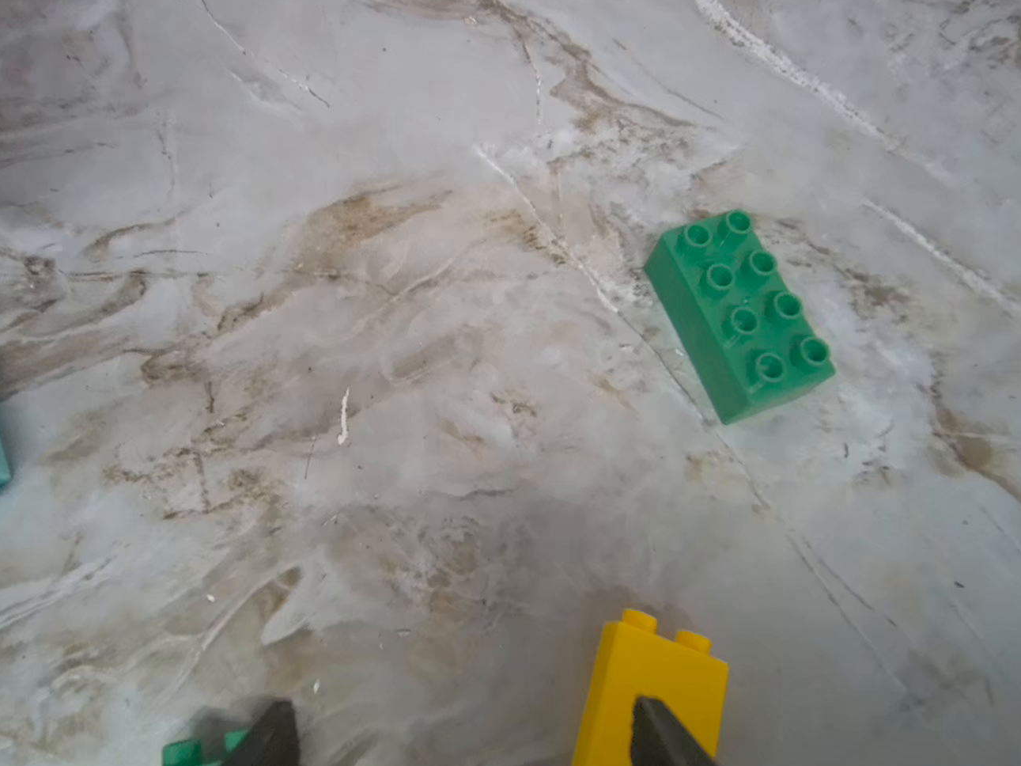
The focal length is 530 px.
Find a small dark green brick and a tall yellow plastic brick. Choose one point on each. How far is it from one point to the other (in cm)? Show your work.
Small dark green brick: pixel (756, 351), depth ≈ 17.1 cm
Tall yellow plastic brick: pixel (645, 664), depth ≈ 14.4 cm
Difference across the image ≈ 9.4 cm
Depth difference = 17.1 − 14.4 = 2.7 cm
Total distance = √(difference across the image² + depth difference²) = √(9.4² + 2.7²) = 9.8 cm
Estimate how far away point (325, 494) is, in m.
0.17
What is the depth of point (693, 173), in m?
0.22
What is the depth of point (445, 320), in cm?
19.2
